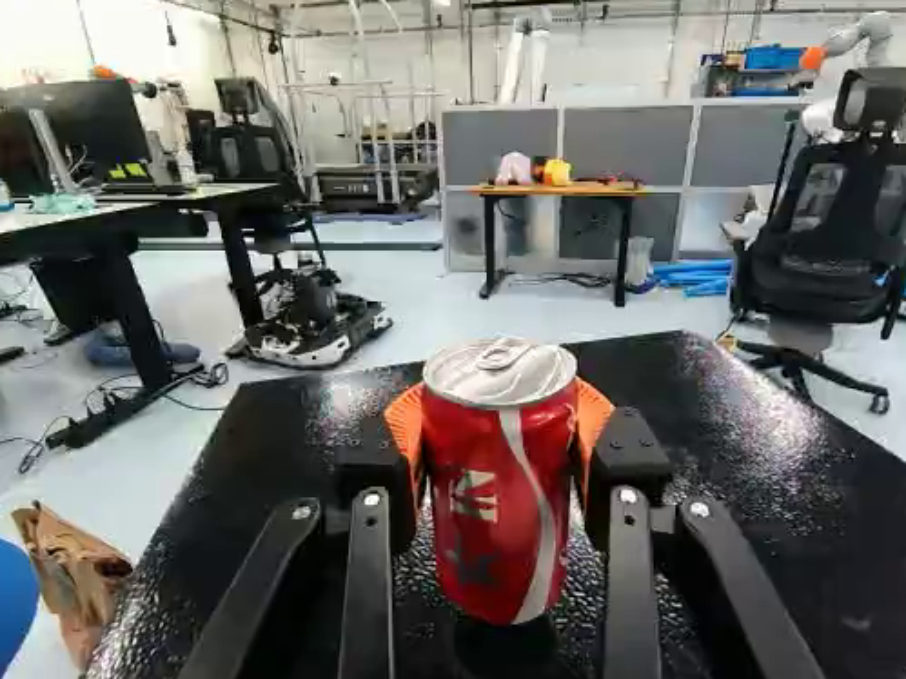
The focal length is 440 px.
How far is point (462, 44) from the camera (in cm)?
665.3
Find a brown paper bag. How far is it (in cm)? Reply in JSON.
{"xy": [71, 574], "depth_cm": 78.7}
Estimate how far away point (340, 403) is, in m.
0.354
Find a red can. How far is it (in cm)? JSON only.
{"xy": [489, 509], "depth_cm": 15.3}
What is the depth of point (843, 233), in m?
1.469
